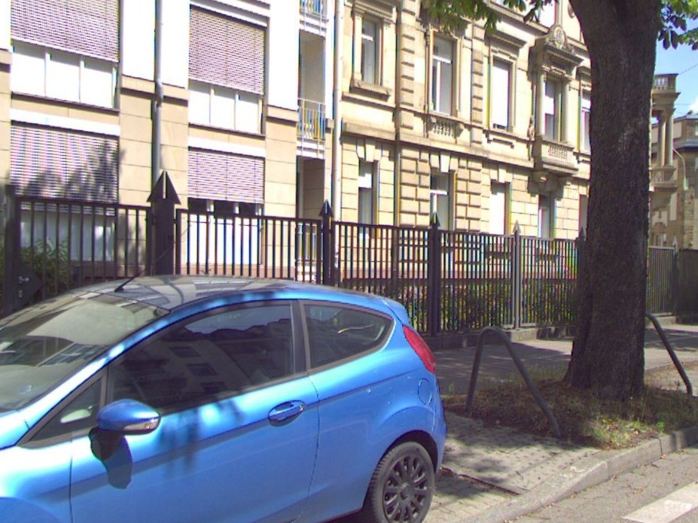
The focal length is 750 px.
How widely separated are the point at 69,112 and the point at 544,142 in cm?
1670

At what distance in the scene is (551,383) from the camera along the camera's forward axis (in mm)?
8170

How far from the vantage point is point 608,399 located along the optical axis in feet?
24.3

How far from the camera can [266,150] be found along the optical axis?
57.2 feet

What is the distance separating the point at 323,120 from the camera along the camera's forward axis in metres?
18.8

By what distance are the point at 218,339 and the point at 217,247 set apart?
39.6 feet

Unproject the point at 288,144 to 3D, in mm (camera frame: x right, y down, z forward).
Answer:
(-1457, -2683, 17915)

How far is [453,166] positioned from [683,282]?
22.8ft

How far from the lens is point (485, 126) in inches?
936

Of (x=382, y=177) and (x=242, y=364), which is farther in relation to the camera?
(x=382, y=177)

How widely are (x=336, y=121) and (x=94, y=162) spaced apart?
22.0 feet

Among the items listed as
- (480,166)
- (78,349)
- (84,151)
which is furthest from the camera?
(480,166)

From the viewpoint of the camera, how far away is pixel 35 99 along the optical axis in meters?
13.5

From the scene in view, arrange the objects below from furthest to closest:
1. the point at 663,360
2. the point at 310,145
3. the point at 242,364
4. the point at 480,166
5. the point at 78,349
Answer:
1. the point at 480,166
2. the point at 310,145
3. the point at 663,360
4. the point at 242,364
5. the point at 78,349

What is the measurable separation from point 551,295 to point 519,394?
8.04 meters

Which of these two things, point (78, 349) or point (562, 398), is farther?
point (562, 398)

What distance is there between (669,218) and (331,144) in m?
30.3

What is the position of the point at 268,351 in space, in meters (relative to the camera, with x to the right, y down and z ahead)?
(-0.44, 0.47, 4.01)

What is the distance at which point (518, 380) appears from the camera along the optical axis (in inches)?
329

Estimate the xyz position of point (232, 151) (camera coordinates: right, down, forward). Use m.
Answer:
(-2.65, -2.38, 16.78)

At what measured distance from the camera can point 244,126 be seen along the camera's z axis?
17221 mm

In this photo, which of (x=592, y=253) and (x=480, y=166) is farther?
(x=480, y=166)

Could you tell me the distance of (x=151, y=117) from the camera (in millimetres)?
15206
